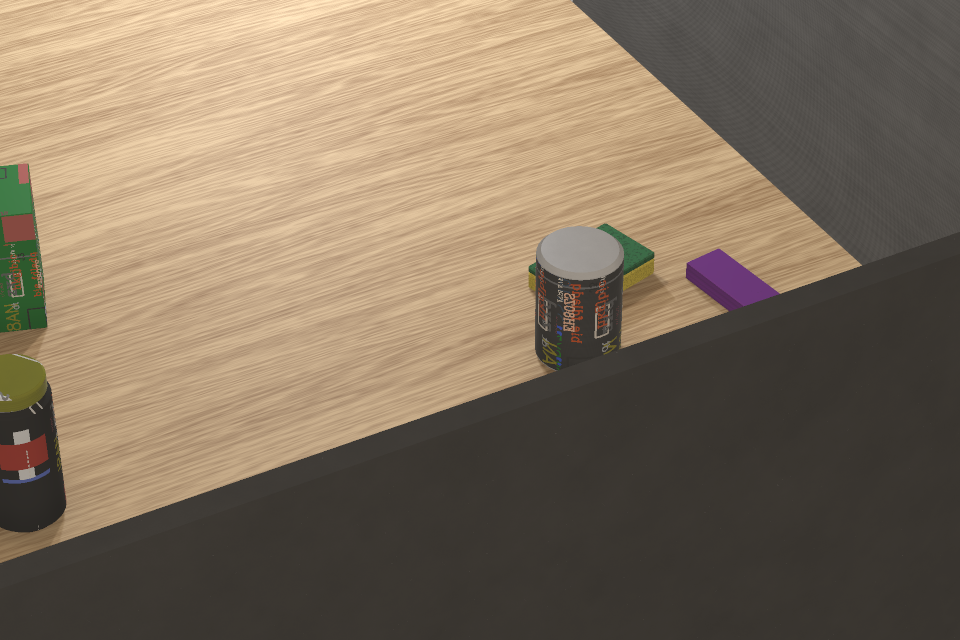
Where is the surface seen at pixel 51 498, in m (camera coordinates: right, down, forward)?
(-0.338, 0.141, 2.041)

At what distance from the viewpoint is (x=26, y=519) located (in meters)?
2.039

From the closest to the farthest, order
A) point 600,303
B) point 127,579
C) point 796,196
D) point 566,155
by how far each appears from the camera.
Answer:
point 127,579, point 600,303, point 566,155, point 796,196

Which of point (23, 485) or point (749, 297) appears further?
point (749, 297)

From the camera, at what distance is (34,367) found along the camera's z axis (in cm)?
199.6

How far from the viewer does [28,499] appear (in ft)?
6.650

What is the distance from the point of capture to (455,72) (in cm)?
259.1

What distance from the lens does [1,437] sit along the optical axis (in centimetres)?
198.7

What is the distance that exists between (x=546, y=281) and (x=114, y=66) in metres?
0.652

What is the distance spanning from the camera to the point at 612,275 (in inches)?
84.72

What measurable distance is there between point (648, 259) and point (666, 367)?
689mm

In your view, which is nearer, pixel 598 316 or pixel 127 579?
pixel 127 579

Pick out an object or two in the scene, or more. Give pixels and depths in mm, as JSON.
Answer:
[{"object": "can", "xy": [578, 296], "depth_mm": 2152}]

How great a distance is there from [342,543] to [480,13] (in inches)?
47.44

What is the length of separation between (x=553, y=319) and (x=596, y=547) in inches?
20.19

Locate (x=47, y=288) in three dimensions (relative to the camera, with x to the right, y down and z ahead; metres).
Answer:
(-0.387, -0.028, 2.309)

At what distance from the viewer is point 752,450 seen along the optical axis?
170.8 centimetres

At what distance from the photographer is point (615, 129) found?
8.229 ft
